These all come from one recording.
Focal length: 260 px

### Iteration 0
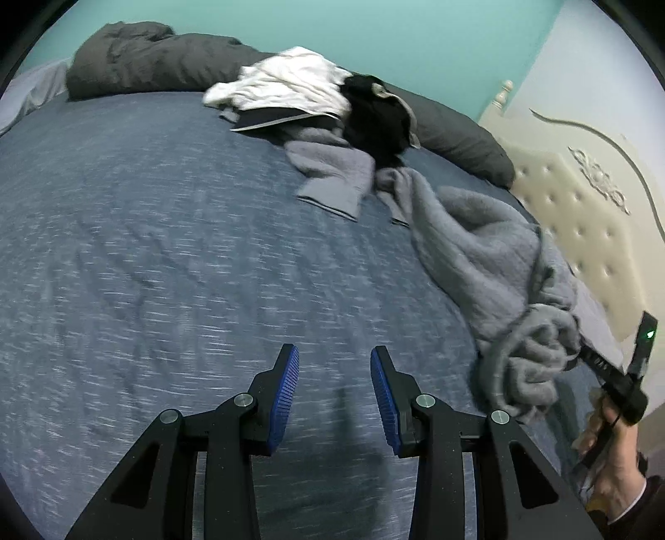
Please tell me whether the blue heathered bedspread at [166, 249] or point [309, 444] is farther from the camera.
Farther: the blue heathered bedspread at [166, 249]

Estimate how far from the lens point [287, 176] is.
Roughly 330 mm from the viewpoint.


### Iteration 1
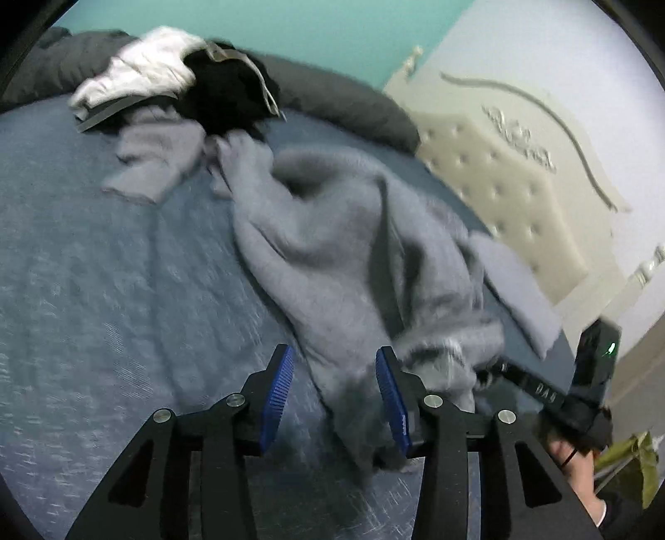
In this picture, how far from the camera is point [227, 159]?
I'd say 261 mm.

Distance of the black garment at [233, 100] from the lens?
About 283 mm from the camera.

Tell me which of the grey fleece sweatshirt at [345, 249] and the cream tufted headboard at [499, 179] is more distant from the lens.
The cream tufted headboard is further away.

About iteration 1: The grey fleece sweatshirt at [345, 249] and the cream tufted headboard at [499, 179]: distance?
approx 902 mm

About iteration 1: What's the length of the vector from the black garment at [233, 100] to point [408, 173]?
Straight line: 663 mm.

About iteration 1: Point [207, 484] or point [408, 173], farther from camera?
Point [408, 173] sits farther back.

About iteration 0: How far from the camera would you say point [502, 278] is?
256 mm or so.

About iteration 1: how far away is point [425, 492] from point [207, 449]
Roughly 57 mm in a straight line.

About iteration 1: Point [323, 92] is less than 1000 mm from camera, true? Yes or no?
yes

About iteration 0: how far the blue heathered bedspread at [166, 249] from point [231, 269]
Estimated: 62 mm.

